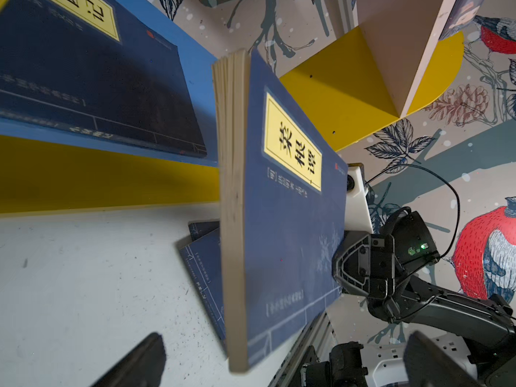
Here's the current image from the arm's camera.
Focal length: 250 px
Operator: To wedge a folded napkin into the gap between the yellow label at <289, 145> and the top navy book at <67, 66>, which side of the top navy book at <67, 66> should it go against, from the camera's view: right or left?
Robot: right
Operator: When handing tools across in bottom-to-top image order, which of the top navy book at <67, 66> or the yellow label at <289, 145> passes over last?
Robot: the top navy book
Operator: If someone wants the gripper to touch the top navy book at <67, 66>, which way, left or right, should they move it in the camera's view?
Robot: left
